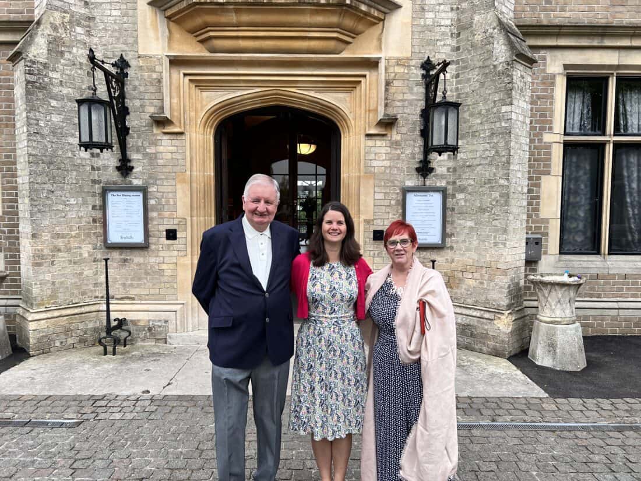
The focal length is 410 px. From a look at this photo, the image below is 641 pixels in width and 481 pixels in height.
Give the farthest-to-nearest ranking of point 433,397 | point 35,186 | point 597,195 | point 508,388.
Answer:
1. point 597,195
2. point 35,186
3. point 508,388
4. point 433,397

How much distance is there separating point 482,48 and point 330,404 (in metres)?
4.68

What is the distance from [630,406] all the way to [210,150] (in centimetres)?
540

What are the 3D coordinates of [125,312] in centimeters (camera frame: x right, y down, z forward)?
(-258, 95, 543)

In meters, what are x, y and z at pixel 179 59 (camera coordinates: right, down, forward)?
(-1.80, -2.30, 5.22)

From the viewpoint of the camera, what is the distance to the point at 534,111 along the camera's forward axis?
5.63m

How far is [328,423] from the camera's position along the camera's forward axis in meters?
2.33

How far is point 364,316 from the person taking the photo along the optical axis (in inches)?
94.7

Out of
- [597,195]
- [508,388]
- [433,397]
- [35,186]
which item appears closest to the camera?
[433,397]

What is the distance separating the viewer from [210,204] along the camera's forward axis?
5566mm

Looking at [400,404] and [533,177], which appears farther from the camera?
[533,177]

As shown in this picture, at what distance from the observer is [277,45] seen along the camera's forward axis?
5.17 metres

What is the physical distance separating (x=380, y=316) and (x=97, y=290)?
4.60m

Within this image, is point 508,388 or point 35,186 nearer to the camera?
point 508,388

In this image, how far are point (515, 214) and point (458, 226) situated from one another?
0.69m

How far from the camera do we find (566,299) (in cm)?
472

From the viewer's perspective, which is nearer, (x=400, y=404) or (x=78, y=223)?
(x=400, y=404)

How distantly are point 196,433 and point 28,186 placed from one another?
12.3 ft

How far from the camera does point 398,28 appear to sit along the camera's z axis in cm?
527

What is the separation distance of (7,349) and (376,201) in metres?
4.91

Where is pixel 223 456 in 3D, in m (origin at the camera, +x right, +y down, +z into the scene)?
(-0.56, 1.23, 2.34)

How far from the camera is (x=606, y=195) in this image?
5.83 m

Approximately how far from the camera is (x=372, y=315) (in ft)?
7.63
